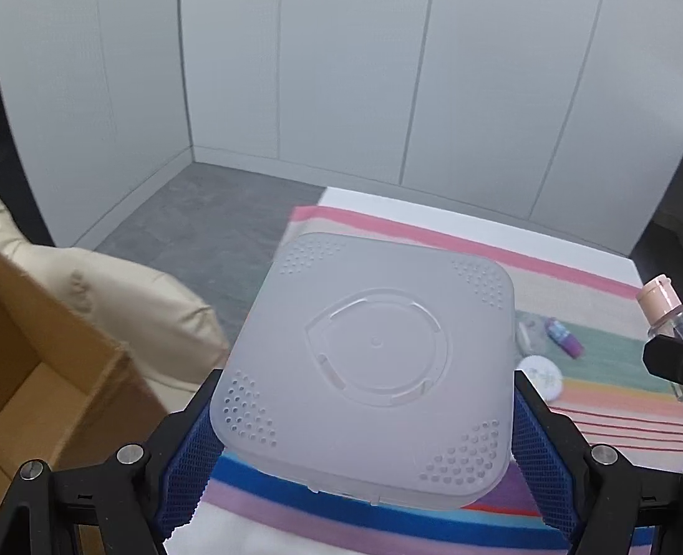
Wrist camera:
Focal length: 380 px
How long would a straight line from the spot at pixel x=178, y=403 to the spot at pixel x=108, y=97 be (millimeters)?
Around 1085 mm.
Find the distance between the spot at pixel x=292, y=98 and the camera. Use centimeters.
Roughly 120.7 cm.
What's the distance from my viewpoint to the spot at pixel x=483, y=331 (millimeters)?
The depth is 106 mm.
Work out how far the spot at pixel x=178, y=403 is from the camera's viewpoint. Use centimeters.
It's about 37.7 cm away.
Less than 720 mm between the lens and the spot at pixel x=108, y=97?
no
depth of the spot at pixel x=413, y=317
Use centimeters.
Approximately 10.9 cm.
